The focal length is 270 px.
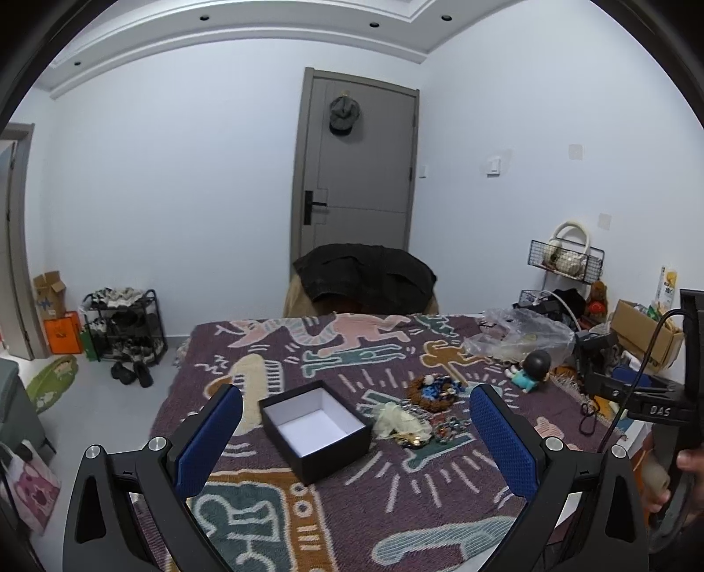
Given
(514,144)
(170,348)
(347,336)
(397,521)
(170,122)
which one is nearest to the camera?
(397,521)

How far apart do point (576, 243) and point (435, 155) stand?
1180 mm

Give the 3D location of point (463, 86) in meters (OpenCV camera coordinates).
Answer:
(0.664, -1.331, 1.137)

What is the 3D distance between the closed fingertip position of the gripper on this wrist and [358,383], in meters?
0.370

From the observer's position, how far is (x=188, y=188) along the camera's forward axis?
1423mm

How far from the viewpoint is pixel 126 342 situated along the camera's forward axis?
1436 millimetres

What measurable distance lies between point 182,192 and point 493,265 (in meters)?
1.916

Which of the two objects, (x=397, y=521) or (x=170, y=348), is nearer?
(x=397, y=521)

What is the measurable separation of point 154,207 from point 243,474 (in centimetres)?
186.4

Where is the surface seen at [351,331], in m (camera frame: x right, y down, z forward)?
(-0.008, 0.063, 0.671)

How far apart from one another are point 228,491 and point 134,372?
1742mm

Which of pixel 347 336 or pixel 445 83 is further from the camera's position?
pixel 445 83

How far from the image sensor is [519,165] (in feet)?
3.089

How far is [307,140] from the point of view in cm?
155.0

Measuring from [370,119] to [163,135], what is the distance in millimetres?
1466

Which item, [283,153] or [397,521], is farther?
[283,153]

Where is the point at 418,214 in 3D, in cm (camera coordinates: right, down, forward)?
(46.8, -67.1, 187.2)

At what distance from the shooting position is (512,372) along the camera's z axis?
1.680 ft

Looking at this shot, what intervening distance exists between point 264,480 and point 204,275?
5.701 feet

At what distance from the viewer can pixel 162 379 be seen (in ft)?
4.638

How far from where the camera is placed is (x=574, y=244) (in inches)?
29.09

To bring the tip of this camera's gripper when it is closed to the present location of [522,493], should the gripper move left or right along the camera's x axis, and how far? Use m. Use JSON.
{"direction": "right", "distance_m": 0.054}

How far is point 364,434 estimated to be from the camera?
11.96 inches

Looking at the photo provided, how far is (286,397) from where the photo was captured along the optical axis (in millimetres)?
364

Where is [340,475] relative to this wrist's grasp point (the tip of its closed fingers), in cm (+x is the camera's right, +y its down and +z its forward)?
(-1.7, 17.7, 16.1)

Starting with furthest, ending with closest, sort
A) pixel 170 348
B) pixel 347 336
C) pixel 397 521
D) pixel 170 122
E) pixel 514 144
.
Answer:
pixel 170 348 > pixel 170 122 > pixel 514 144 > pixel 347 336 > pixel 397 521

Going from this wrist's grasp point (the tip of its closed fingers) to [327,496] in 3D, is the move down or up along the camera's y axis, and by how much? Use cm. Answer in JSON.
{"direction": "down", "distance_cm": 18.7}
